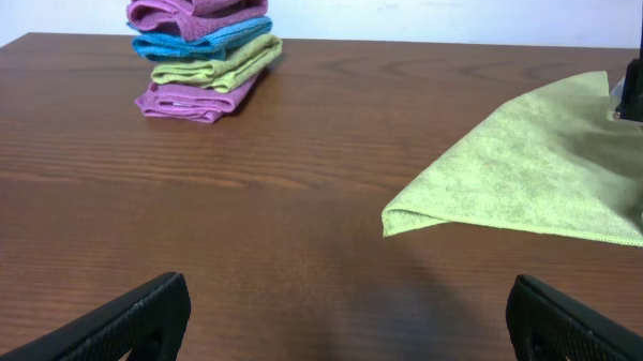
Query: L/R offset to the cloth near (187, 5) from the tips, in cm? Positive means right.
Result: -17
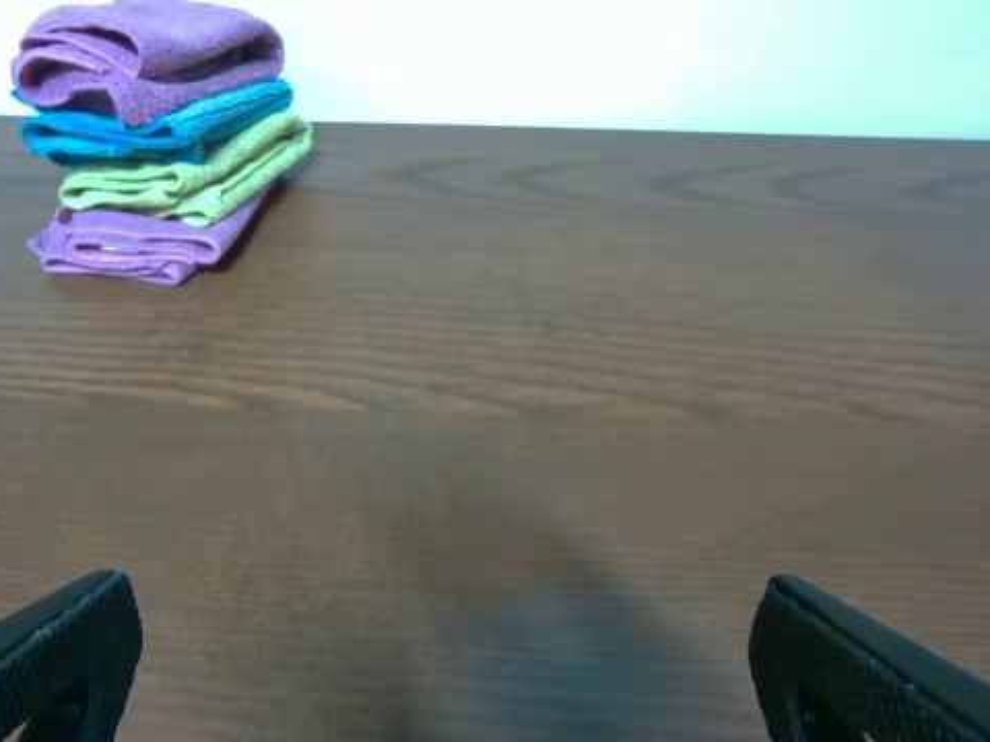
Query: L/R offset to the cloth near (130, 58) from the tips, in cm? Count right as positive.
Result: -17
